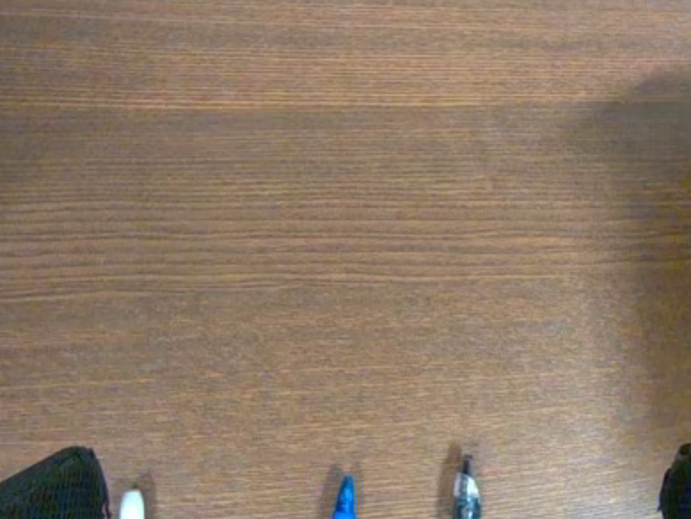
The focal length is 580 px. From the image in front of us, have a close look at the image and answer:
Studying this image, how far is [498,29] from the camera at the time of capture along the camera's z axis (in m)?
0.353

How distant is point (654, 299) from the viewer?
1.026ft

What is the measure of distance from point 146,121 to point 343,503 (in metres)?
0.234

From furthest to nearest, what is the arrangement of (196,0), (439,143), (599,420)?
(196,0), (439,143), (599,420)

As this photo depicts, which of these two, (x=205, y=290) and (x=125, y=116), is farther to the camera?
(x=125, y=116)

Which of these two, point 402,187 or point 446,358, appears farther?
point 402,187

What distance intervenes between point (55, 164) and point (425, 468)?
10.20 inches

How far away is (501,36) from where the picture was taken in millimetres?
352

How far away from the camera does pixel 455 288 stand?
1.032ft

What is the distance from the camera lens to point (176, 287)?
31.5 cm

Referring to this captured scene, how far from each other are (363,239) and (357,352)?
6.3cm

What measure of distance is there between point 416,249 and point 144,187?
154 mm

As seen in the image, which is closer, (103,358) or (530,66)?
(103,358)

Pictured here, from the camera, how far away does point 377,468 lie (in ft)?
0.960

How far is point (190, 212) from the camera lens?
1.067 ft

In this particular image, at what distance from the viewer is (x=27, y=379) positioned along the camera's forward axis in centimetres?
30.4

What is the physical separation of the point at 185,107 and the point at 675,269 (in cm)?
29.7

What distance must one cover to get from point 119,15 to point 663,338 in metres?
0.366

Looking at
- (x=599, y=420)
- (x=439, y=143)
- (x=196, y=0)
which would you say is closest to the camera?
(x=599, y=420)

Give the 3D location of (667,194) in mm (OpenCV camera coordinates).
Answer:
(191, -39, 328)

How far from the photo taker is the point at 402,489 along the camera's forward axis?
29.0cm

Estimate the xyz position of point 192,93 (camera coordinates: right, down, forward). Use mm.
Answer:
(-87, -95, 342)

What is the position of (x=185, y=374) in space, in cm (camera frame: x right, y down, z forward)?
(-8.2, 5.9, 30.4)
